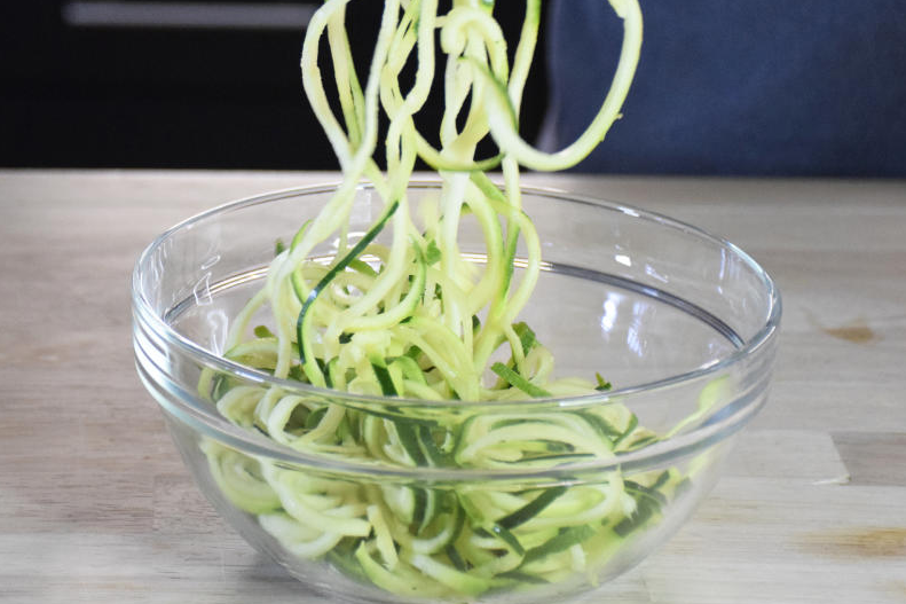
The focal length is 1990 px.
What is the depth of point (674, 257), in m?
0.608
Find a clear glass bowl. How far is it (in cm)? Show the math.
Pixel: (463, 453)
Endpoints: (170, 421), (765, 393)
Apparent size = √((765 − 170)² + (421 − 393)²) = 596 px
Actual size ≈ 15.3 cm
Depth = focal length × actual size / apparent size = 1990 × 15.3 / 596 = 51.1 cm
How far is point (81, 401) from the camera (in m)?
0.634
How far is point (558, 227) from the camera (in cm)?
63.3
